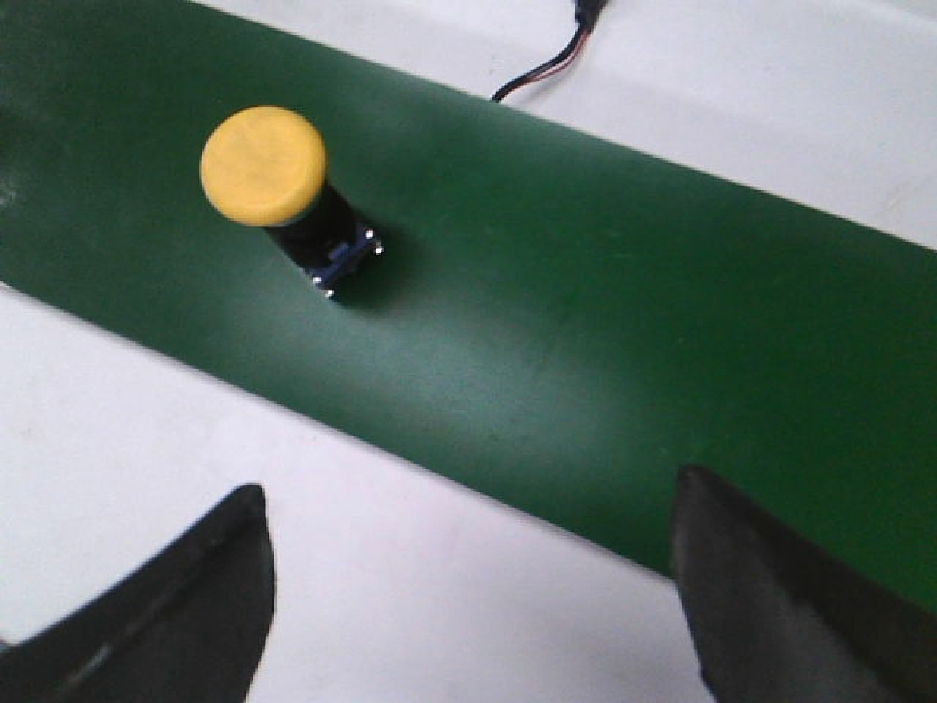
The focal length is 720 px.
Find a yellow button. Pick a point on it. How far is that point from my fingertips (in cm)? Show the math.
Where the fingertips would meet: at (477, 531), depth ~ 11.7 cm
Yellow button: at (265, 160), depth ~ 19.5 cm
Ahead = object depth - fingertip depth = 19.5 - 11.7 = 7.8 cm
Right of the fingertips ~ -5.7 cm
Down from the fingertips ~ -8.0 cm
Total distance = sqrt(ahead**2 + right**2 + down**2) = sqrt(7.8**2 + (-5.7)**2 + (-8.0)**2) = 12.5 cm
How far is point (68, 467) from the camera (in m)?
0.32
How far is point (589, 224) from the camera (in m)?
0.27
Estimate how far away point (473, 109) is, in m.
0.28
